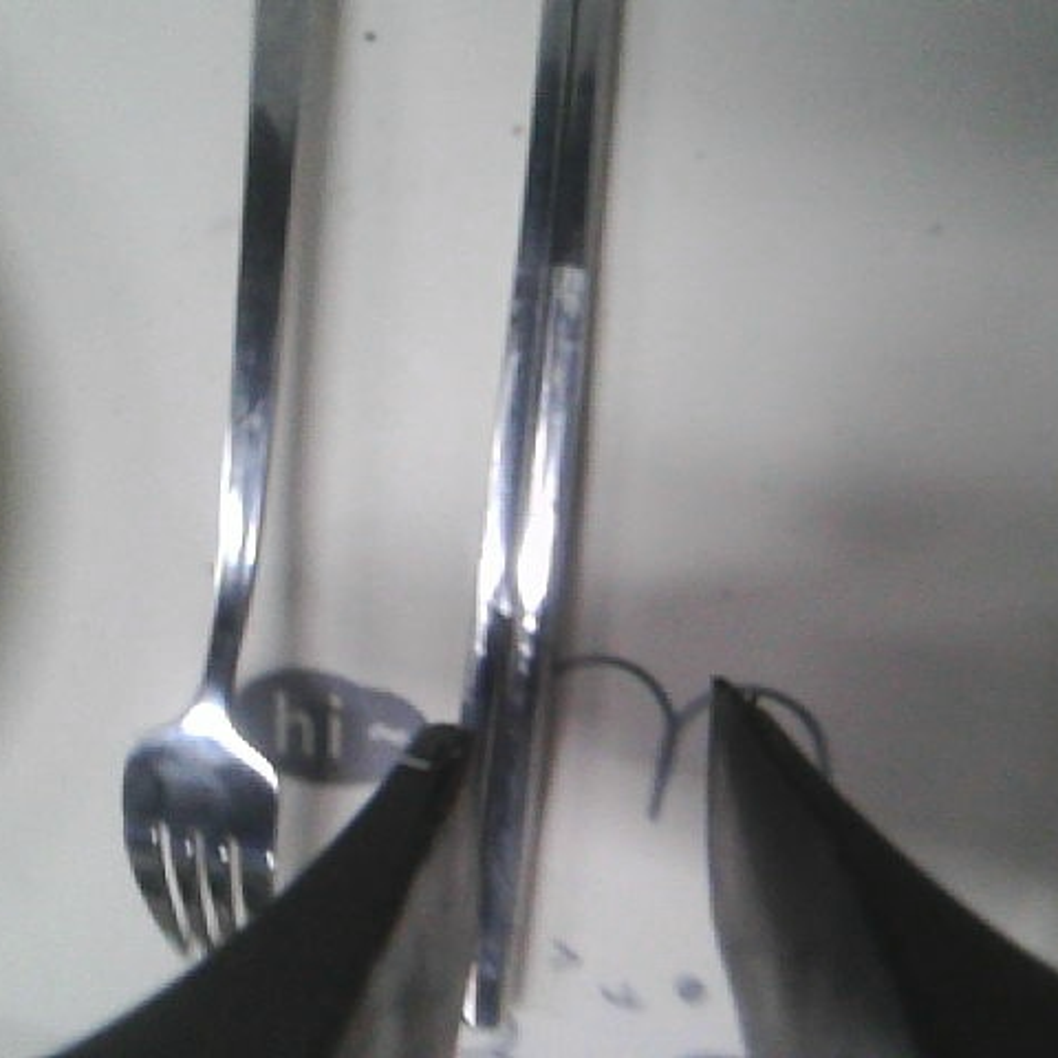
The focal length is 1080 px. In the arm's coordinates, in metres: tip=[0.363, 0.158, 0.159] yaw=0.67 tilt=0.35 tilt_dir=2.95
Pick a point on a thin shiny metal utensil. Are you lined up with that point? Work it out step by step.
Thin shiny metal utensil: at (536, 441)
Where the gripper would land: (667, 700)
Gap right in the image ≈ -0.016 m
Gap up in the image ≈ 0.037 m
Image right, in the arm's axes = (cos(yaw), sin(yaw)) = (cos(0.67), sin(0.67)) = (0.784, 0.621)
Image up, in the arm's axes = (-sin(yaw), cos(yaw)) = (-0.621, 0.784)
Move = gap right × image right + gap up × image up = -0.016 × (0.784, 0.621) + 0.037 × (-0.621, 0.784) = (-0.036, 0.019) m
Goal = tip + move = (0.363, 0.158) + (-0.036, 0.019) = (0.327, 0.177) m
Distance to move = √((-0.036)² + 0.019²) = 0.041 m
Lined up (within 0.02 m)? 0.041 ≥ 0.02, so no
